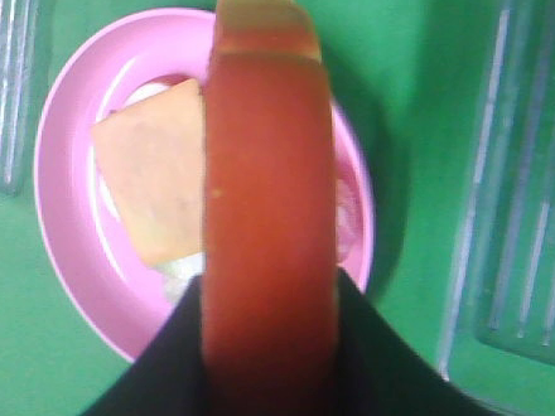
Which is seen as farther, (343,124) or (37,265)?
(37,265)

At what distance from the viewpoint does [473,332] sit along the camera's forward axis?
31.6 centimetres

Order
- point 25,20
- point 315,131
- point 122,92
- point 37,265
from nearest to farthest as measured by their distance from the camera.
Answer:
point 315,131 < point 122,92 < point 25,20 < point 37,265

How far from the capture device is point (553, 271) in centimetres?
29.5

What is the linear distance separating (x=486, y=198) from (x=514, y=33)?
0.076 m

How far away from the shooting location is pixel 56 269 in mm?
381

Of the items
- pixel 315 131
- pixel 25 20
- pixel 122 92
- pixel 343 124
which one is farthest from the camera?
pixel 25 20

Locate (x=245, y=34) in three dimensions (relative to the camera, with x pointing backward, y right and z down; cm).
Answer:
(-9.3, -0.5, -2.6)

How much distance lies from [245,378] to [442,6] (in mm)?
254

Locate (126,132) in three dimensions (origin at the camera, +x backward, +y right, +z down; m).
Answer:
(-0.339, -0.082, -0.041)

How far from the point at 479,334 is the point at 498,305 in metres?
0.018

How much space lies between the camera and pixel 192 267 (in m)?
0.346

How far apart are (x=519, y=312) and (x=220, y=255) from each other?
0.258m

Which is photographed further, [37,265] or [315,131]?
[37,265]

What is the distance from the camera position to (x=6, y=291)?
1.478 ft

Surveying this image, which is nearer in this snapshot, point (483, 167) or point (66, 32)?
point (483, 167)

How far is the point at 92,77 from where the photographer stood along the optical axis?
360 mm

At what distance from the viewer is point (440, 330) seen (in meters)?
0.323

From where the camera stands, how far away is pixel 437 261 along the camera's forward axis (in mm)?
317

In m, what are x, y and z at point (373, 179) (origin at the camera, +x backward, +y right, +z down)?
(-0.322, 0.049, -0.015)

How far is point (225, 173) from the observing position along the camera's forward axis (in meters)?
0.079

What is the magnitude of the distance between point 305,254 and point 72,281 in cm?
32.9
